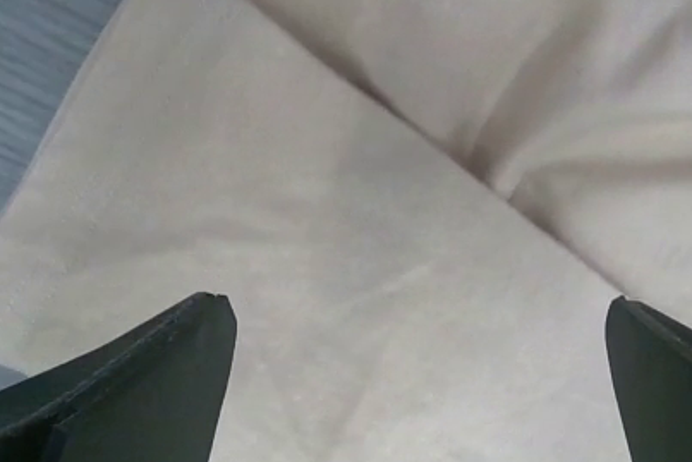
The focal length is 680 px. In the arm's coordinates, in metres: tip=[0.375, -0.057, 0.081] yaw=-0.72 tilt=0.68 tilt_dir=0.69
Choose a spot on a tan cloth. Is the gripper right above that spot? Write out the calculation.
Tan cloth: at (691, 30)
Where the gripper would land: (393, 243)
Gap right in the picture ~ 0.093 m
Gap up in the picture ~ 0.067 m
Picture right, in the arm's axes = (cos(yaw), sin(yaw)) = (cos(-0.72), sin(-0.72)) = (0.752, -0.659)
Picture up, in the arm's axes = (-sin(yaw), cos(yaw)) = (0.659, 0.752)
Move = gap right * picture right + gap up * picture up = 0.093 * (0.752, -0.659) + 0.067 * (0.659, 0.752) = (0.114, -0.011) m
New position = tip + move = (0.375, -0.057) + (0.114, -0.011) = (0.489, -0.068) m
Length of the move = sqrt(0.114**2 + (-0.011)**2) = 0.115 m
Lined up (within 0.02 m)? 0.115 >= 0.02, so no
